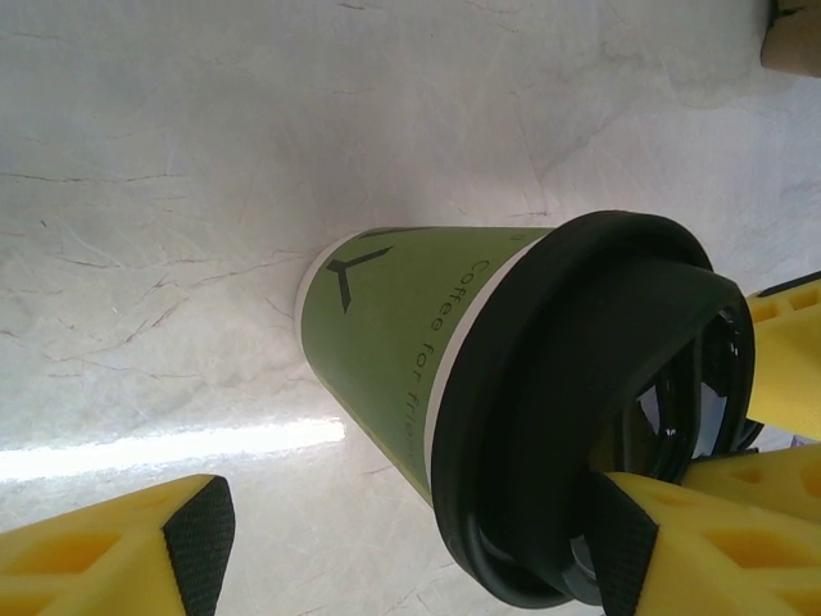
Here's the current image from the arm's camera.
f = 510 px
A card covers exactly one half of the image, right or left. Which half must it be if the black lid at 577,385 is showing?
Left.

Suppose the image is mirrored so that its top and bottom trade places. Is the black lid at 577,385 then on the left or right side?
Right.

